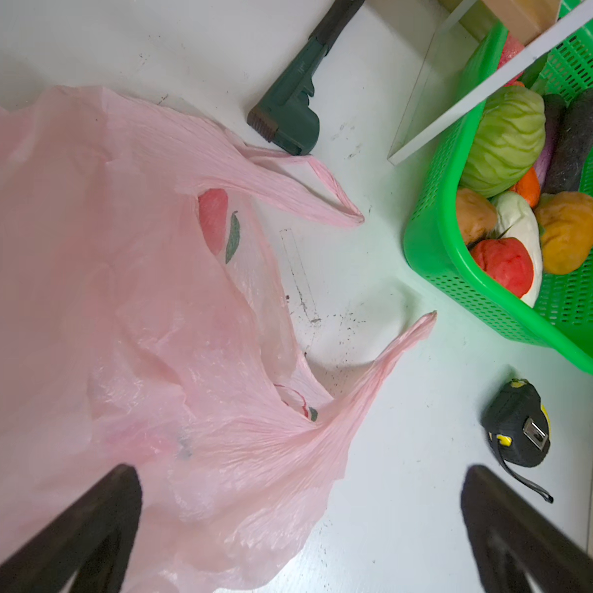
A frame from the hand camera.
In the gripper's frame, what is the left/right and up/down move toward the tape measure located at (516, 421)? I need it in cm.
22.4 cm right, 17.3 cm down

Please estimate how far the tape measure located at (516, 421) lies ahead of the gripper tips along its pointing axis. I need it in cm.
Approx. 18.7 cm

